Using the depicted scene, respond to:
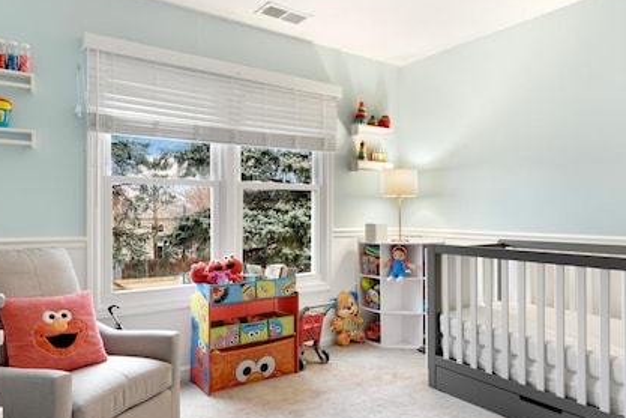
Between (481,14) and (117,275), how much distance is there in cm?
292

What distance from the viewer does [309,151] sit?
143 inches

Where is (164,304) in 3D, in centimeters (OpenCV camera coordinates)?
(-94, 60, 290)

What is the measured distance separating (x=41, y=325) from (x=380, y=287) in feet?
7.98

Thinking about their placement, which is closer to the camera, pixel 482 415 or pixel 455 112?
pixel 482 415

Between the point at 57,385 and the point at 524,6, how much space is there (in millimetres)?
3285

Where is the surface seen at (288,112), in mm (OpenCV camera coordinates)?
(-181, -733, 3464)

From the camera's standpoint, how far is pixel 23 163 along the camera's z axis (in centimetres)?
246

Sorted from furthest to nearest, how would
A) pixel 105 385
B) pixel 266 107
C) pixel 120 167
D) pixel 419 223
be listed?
pixel 419 223
pixel 266 107
pixel 120 167
pixel 105 385

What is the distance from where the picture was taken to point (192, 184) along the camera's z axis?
3.08m

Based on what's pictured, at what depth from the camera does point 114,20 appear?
2.74 m

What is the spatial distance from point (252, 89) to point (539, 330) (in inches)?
92.8

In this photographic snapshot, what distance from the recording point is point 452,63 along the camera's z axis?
371cm

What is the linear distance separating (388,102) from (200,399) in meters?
2.85

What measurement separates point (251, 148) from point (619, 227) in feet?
7.97

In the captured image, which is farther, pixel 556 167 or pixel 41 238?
pixel 556 167

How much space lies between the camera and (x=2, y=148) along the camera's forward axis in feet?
7.91

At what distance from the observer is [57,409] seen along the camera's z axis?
1562 mm

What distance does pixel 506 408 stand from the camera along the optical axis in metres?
2.34

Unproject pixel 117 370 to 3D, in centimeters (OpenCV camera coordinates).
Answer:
(-80, 66, 189)

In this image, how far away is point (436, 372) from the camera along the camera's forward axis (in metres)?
2.73

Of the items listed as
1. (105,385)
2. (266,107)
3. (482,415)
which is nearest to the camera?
(105,385)

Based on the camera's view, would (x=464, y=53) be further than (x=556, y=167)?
Yes
